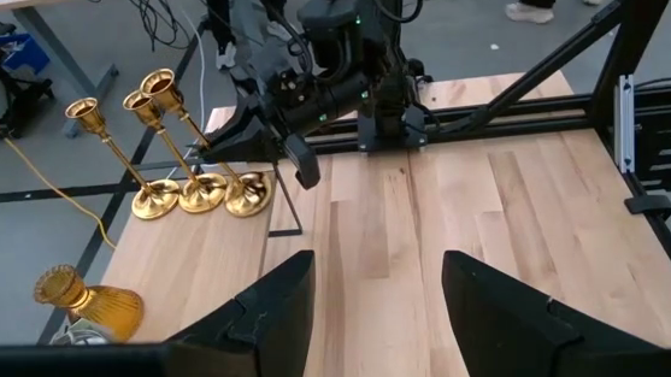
(1) Nearer to camera: pixel (66, 253), or pixel (621, 171)?
Solution: pixel (621, 171)
(2) How far is pixel (659, 251) from where the picture was taken? Give it in cm. Number only.
Solution: 52.2
(3) How far from the camera would you say pixel (470, 90) is? Give it in cm. Number only.
Solution: 81.2
